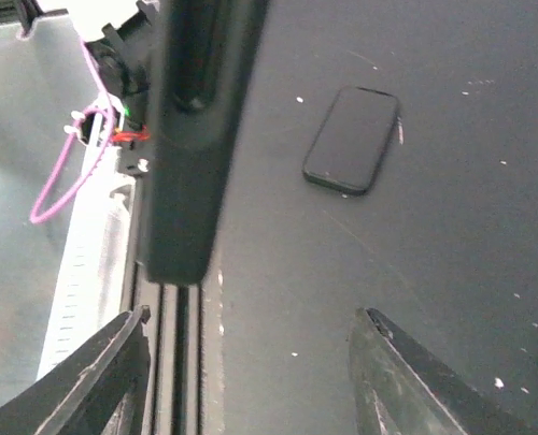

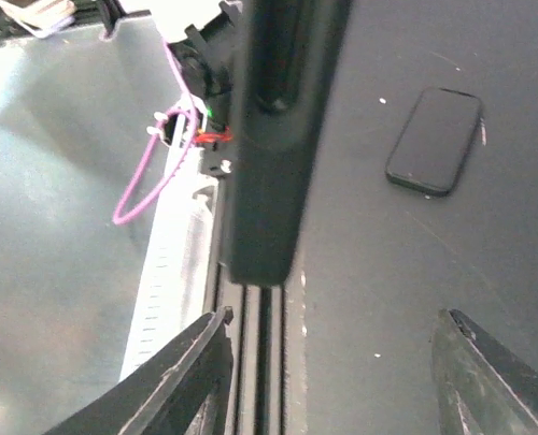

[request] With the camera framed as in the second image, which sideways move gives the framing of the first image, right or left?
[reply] right
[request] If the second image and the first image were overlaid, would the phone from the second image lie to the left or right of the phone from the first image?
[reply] right
